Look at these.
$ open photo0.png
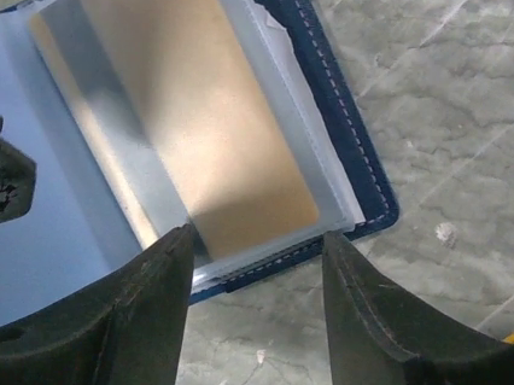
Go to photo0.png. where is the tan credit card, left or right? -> Left
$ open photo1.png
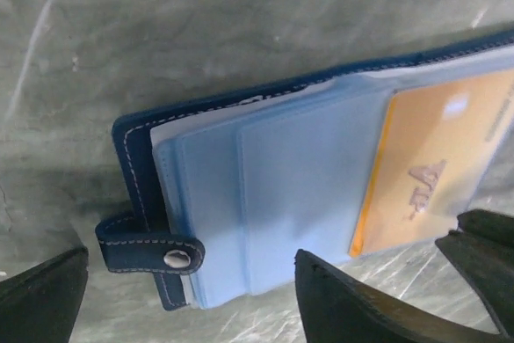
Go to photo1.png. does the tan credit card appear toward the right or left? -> Right
